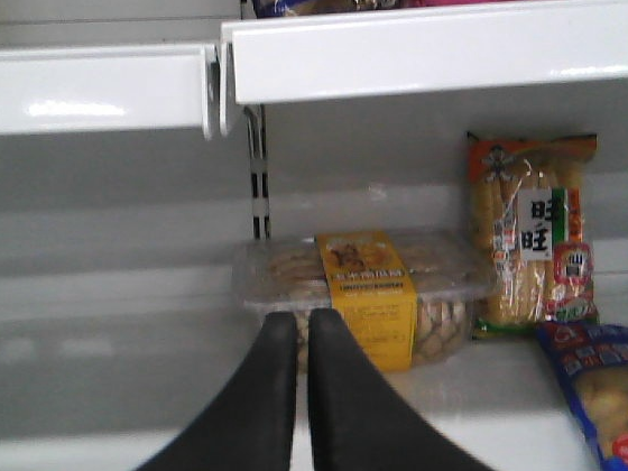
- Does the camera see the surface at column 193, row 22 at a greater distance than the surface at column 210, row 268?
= nope
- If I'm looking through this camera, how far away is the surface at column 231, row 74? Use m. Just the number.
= 0.219
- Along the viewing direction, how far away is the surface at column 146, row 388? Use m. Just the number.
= 0.514
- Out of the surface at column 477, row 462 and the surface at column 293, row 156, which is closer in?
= surface at column 477, row 462
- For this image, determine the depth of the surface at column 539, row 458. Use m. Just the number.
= 0.418
